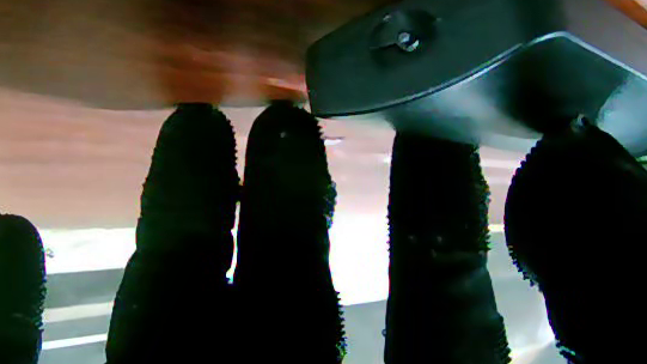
* **pixel (1, 315) camera range:** 11 centimetres
* **viewer distance to pixel (323, 73):** 9 centimetres
* **dist pixel (429, 6) to pixel (52, 175):** 18 centimetres
